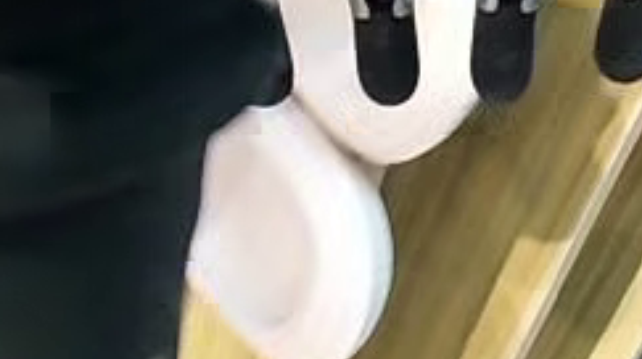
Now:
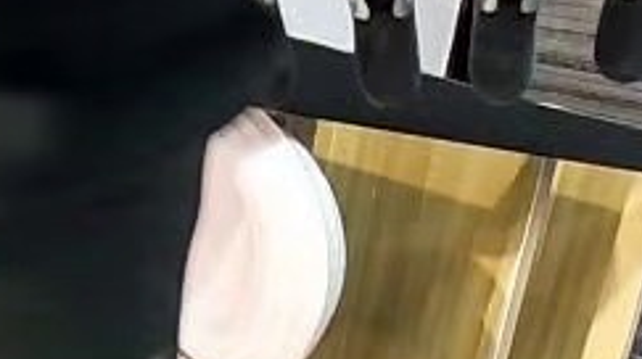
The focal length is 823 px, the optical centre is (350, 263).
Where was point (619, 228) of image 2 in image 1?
out of view
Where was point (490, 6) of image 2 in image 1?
on the gripper
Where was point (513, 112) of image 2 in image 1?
out of view
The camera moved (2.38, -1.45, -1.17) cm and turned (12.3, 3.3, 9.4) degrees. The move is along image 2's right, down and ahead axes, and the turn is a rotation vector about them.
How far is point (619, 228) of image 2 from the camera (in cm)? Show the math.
Match in image 1: out of view, so can't triangulate
Depth ≈ 58.6 cm
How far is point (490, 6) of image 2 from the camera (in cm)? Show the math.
Match in image 1: it moves with the camera, so can't triangulate
Depth ≈ 15.9 cm
